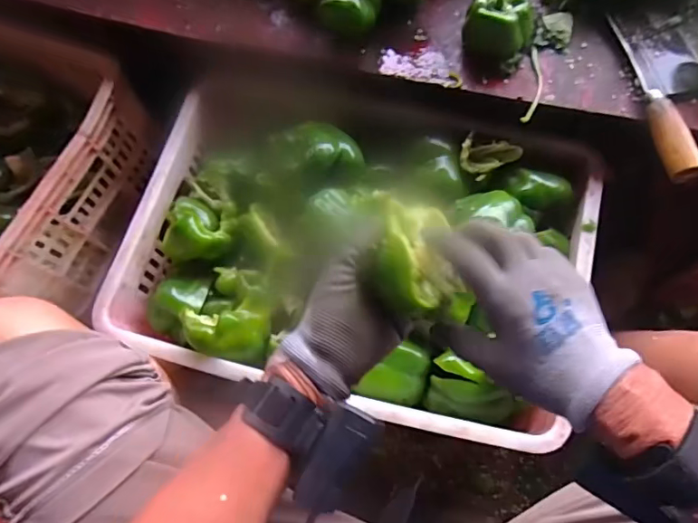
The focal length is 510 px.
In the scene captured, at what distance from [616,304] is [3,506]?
839 millimetres

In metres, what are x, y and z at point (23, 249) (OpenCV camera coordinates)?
(-0.398, -0.015, 0.654)

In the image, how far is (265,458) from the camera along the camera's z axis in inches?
13.28

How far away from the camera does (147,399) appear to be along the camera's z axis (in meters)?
0.425

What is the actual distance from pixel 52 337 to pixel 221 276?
0.719 feet

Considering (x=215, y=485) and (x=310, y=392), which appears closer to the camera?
(x=215, y=485)

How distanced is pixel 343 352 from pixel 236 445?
9.4 cm

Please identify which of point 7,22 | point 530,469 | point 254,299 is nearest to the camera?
point 254,299

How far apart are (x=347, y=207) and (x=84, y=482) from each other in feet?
1.087

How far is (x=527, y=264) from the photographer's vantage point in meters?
0.327

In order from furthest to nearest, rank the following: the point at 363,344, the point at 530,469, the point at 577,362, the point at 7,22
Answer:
the point at 7,22
the point at 530,469
the point at 363,344
the point at 577,362

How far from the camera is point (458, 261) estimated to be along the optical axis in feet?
1.079

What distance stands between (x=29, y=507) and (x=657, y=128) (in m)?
0.625

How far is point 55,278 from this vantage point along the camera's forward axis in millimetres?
732

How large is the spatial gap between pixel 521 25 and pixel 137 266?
20.03 inches

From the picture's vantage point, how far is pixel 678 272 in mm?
783

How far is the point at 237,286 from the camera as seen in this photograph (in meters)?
0.600

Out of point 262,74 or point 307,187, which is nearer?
point 307,187

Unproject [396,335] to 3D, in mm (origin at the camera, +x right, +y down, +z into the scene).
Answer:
(40, 60, 408)

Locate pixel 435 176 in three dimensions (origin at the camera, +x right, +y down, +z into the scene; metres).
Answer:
(0.102, -0.098, 0.581)

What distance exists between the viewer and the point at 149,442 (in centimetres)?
39.6

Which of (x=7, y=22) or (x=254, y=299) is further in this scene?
(x=7, y=22)

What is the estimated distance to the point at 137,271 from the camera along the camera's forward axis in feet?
1.997
